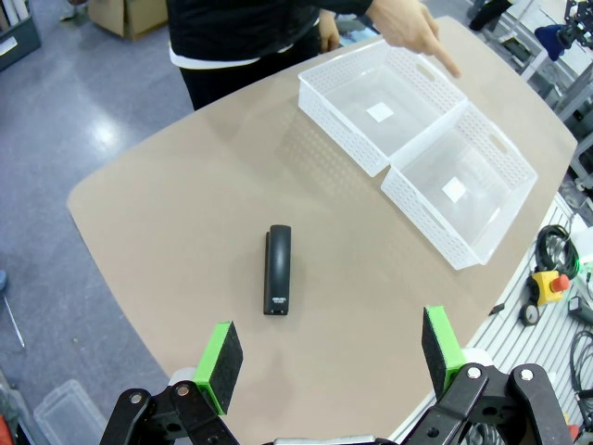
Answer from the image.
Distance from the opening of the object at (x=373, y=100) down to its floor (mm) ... 72 mm
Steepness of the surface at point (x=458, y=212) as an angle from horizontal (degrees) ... 1 deg
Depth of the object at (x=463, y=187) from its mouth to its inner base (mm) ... 72 mm
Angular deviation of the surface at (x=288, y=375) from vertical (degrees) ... 90 deg
